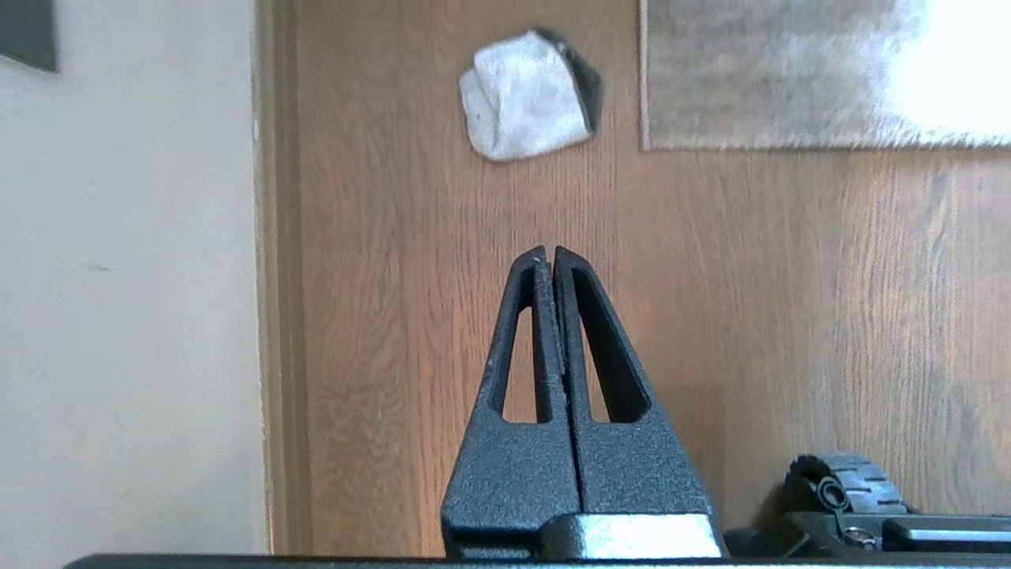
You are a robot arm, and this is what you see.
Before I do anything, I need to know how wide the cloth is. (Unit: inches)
6.4 inches

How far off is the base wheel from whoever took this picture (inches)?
19.7 inches

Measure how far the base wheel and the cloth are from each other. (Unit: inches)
19.8 inches

